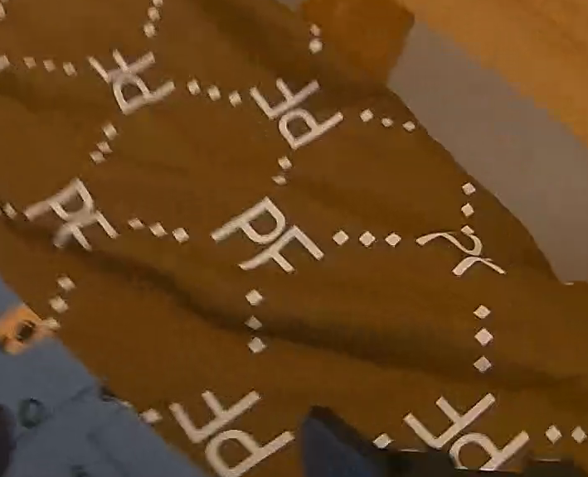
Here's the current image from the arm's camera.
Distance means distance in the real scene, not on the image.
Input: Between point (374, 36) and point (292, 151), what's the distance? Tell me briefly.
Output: The distance is about 5.7 centimeters.
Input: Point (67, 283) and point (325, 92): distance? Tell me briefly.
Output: Around 13.0 centimeters.
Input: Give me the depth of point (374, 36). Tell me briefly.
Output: It's about 23.8 centimeters away.
